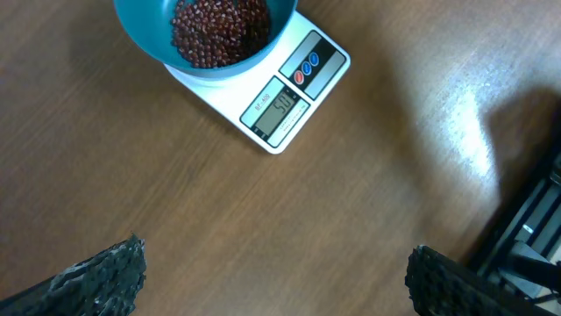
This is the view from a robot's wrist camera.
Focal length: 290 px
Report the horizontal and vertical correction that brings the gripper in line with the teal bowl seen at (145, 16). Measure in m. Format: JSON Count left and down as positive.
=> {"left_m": 0.136, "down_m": -0.076}
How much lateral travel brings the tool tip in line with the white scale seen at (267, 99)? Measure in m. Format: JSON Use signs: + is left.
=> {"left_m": 0.015}
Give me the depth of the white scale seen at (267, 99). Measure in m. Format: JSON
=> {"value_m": 0.330}
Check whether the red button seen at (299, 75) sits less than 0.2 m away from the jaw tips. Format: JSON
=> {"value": false}
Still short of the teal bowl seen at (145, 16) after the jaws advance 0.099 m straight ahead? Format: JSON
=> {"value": true}
